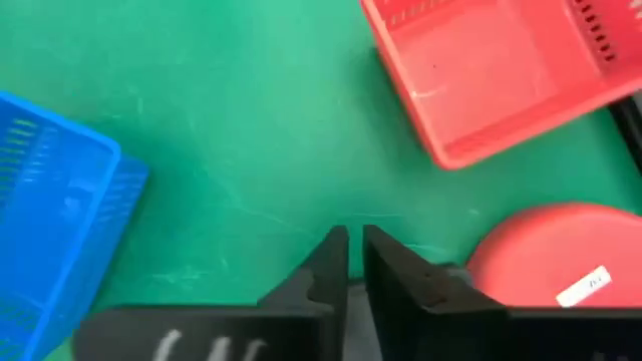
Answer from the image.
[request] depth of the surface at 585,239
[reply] 196 mm
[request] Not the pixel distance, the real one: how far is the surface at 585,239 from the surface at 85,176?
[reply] 338 mm
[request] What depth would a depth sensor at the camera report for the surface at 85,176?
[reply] 236 mm
